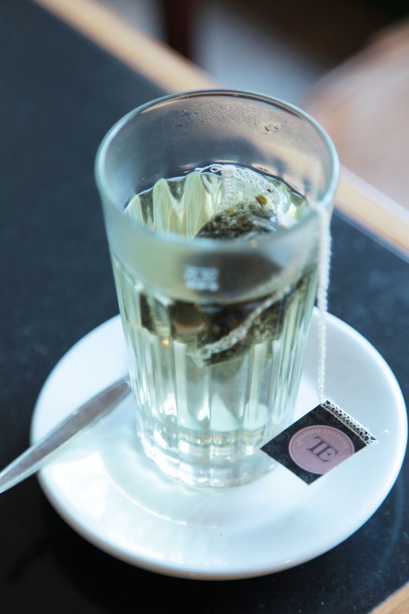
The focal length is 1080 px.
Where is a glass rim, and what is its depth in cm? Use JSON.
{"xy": [203, 239], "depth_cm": 35.4}
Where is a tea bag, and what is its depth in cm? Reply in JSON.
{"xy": [235, 313], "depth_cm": 33.3}
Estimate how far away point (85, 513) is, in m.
0.368
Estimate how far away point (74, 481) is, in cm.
37.9
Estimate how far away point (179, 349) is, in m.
0.354
